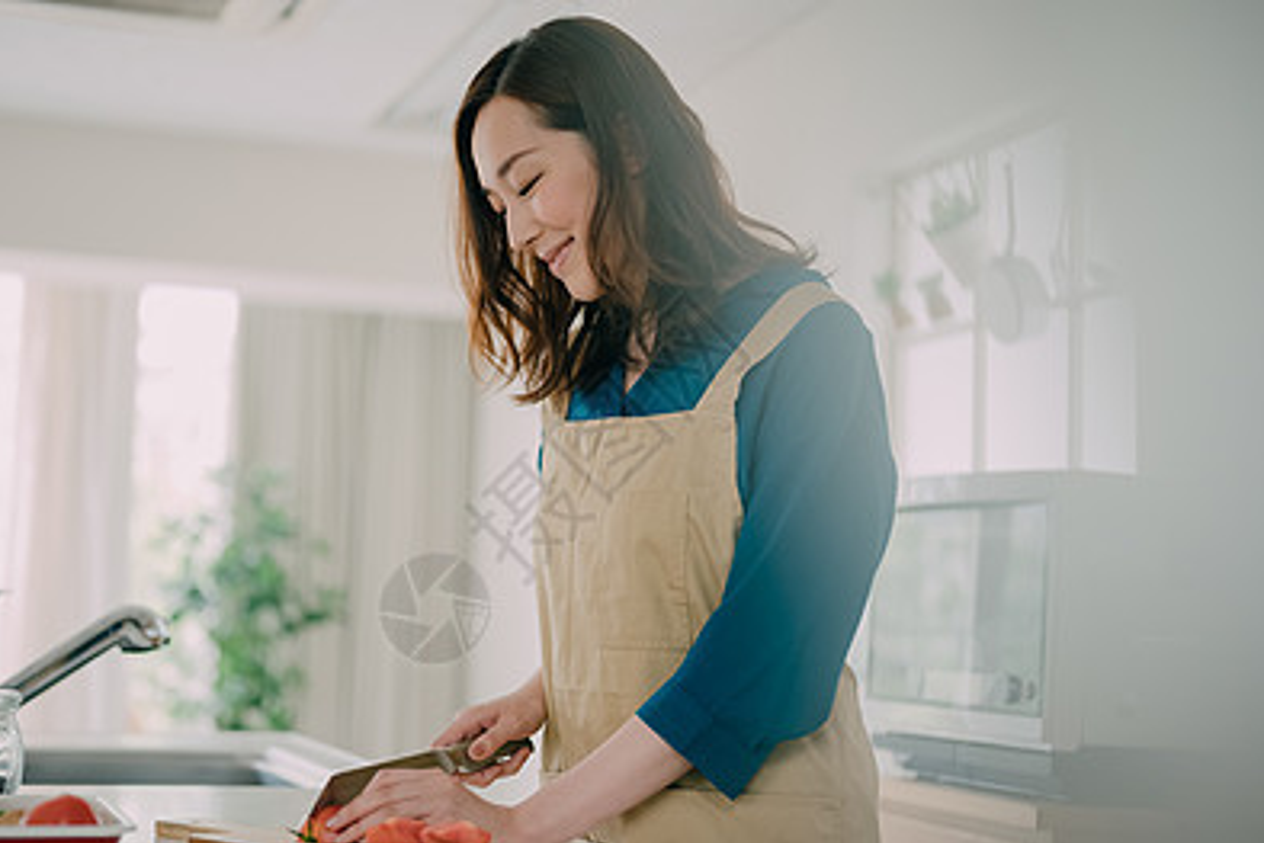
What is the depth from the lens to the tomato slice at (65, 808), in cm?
122.4
